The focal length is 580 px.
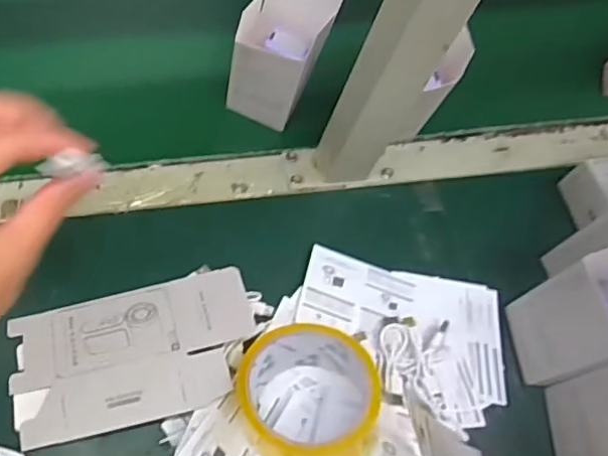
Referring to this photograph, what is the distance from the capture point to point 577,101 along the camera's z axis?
26.91 inches

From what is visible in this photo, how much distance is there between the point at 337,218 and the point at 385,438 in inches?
7.21

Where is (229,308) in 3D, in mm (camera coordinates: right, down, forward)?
(-60, 62, 447)

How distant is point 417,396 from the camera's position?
0.461m

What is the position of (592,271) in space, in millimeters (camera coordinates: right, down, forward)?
(178, 26, 436)

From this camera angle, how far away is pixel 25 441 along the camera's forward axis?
386 millimetres

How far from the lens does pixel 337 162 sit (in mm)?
516

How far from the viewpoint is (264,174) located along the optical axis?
0.533 m

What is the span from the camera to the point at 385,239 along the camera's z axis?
1.764ft

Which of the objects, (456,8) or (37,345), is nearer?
(456,8)

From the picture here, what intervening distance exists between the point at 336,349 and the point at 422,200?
0.183 meters

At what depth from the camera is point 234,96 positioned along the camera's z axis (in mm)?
535

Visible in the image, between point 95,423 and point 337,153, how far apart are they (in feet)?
0.947

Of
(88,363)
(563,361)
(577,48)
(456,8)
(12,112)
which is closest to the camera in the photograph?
(12,112)

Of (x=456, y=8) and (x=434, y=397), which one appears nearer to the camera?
(x=456, y=8)

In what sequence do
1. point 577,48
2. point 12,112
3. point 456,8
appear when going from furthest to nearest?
point 577,48
point 456,8
point 12,112

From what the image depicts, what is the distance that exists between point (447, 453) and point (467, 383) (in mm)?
128

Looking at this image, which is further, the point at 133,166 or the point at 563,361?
the point at 133,166

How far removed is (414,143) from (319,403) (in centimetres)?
27.0

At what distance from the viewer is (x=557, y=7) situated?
2.207 feet

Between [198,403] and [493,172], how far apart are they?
338mm

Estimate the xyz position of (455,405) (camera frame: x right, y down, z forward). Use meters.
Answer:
(0.105, 0.130, 0.484)

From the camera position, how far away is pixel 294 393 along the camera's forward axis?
45.4 cm
